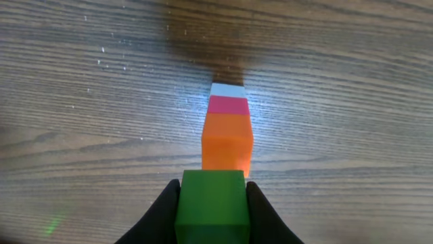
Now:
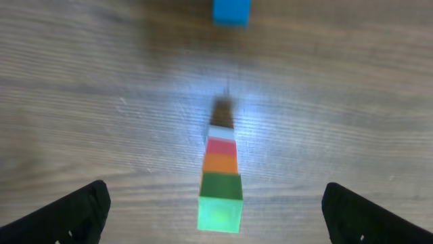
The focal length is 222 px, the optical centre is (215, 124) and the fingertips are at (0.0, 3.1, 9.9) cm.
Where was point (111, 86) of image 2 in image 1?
[87, 31]
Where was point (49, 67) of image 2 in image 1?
[7, 6]
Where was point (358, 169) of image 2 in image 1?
[397, 138]
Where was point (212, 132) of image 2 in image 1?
[215, 89]
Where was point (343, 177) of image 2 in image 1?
[375, 147]
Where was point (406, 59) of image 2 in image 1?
out of view
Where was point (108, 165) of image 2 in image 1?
[93, 134]
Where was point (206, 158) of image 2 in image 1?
[207, 118]
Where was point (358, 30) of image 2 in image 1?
out of view
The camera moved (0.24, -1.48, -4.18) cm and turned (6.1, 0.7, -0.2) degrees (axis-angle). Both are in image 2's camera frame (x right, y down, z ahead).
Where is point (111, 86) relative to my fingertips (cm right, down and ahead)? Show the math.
In image 1: (87, 31)
Lens distortion: small
Without the rotation = (87, 31) rotated by (-6.1, -0.7, 0.2) degrees = (89, 57)
Disparity in y = 57 − 86 = -29 px
Pixels from centre = 57 − 124 = -67 px
Depth = (focal length × move down − pixels from centre × move ahead) ÷ disparity = (222 × (-1.48) − (-67) × (-4.18)) ÷ (-29) = (-328.56 − 280.06) ÷ (-29) = -608.62 ÷ (-29) = 21.0 cm
Right of the camera = (x − centre x) × depth ÷ focal length = (111 − 215) × 21.0 ÷ 222 = -9.8 cm
Down from the camera = (y − centre y) × depth ÷ focal length = (86 − 124) × 21.0 ÷ 222 = -3.6 cm
From the fingertips = (right, down, depth) − fingertips = (-9.8, -3.6, 21.0) − (0.0, 3.1, 9.9) = (-9.8, -6.7, 11.1) cm
Between the fingers? no
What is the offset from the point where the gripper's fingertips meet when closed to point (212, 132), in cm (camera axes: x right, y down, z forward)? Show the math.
In image 1: (215, 89)
Lens distortion: small
Without the rotation = (215, 89) rotated by (-6.1, -0.7, 0.2) degrees = (212, 113)
Disparity in y = 113 − 132 = -19 px
Pixels from centre = 113 − 124 = -11 px
Depth = (focal length × move down − pixels from centre × move ahead) ÷ disparity = (222 × (-1.48) − (-11) × (-4.18)) ÷ (-19) = (-328.56 − 45.98) ÷ (-19) = -374.54 ÷ (-19) = 19.7 cm
Right of the camera = (x − centre x) × depth ÷ focal length = (212 − 215) × 19.7 ÷ 222 = -0.3 cm
Down from the camera = (y − centre y) × depth ÷ focal length = (132 − 124) × 19.7 ÷ 222 = 0.7 cm
From the fingertips = (right, down, depth) − fingertips = (-0.3, 0.7, 19.7) − (0.0, 3.1, 9.9) = (-0.3, -2.4, 9.8) cm
Between the fingers? no
